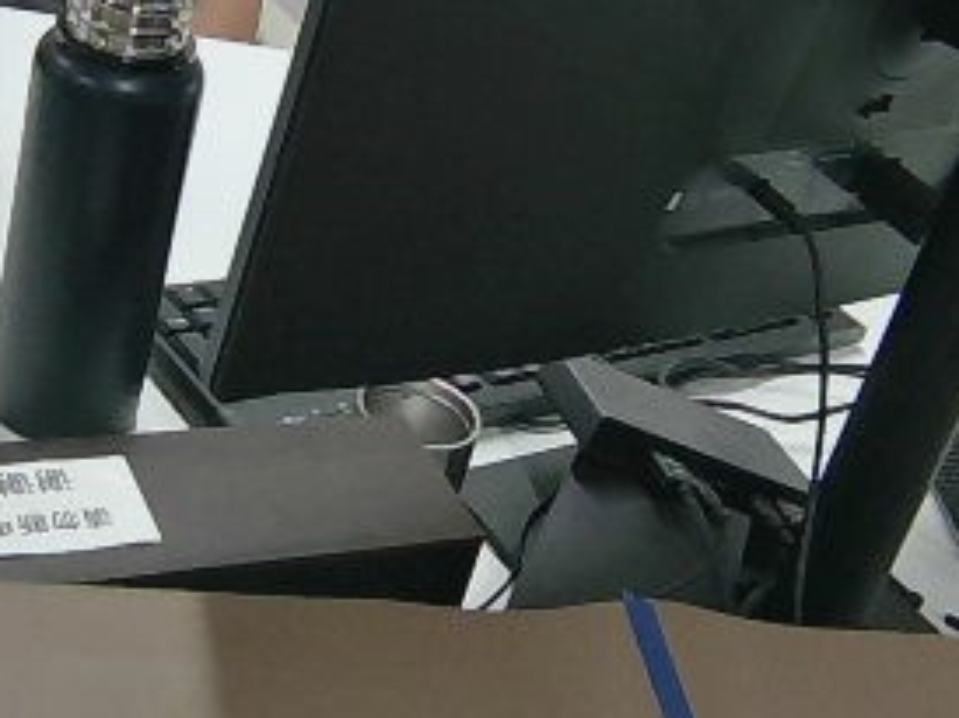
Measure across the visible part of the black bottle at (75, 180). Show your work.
Actual size ≈ 6.6 cm
Edge pixels: (20, 170), (178, 201)
Size in pixels = √((178 − 20)² + (201 − 170)²) = 161 px
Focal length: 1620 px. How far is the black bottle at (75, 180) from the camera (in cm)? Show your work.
Depth = focal length × actual size ÷ size in pixels = 1620 × 6.6 ÷ 161 = 66.4 cm
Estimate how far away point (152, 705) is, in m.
0.466
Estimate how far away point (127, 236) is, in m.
0.677
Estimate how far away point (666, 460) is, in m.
0.730
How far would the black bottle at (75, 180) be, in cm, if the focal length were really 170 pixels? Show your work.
Depth = focal length × actual size ÷ size in pixels = 170 × 6.6 ÷ 161 = 7.0 cm
